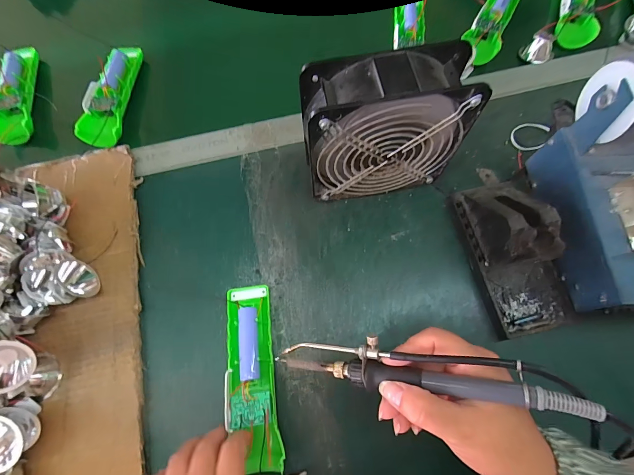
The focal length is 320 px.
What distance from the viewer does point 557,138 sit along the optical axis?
0.330 m

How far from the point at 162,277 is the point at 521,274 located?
1.263 ft

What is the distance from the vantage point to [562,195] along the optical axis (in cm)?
32.6

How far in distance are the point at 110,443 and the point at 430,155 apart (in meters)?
0.403

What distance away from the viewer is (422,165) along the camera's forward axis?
1.089 feet

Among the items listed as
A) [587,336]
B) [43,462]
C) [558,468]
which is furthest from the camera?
[587,336]

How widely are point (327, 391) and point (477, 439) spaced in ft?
0.484

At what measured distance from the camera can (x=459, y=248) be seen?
35.0 cm

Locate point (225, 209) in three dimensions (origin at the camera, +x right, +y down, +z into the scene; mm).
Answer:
(-107, -33, 374)

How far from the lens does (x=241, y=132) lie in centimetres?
41.4

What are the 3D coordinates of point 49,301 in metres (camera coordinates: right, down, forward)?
(-0.273, 0.065, 0.326)

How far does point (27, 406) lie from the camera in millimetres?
289

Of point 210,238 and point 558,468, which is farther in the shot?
point 210,238

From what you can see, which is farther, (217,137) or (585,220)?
(217,137)

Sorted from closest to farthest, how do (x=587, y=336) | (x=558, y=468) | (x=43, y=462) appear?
(x=558, y=468)
(x=43, y=462)
(x=587, y=336)

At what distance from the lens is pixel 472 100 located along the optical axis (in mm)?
253

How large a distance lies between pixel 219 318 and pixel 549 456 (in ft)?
0.944

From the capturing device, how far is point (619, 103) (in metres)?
0.269

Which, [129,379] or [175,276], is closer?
[129,379]

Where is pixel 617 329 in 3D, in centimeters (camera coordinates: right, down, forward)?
(33.3, 10.2, 35.5)

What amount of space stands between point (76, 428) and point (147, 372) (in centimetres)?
7.2

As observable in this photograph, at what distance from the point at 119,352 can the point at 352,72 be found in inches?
13.35

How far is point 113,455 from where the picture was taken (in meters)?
0.288
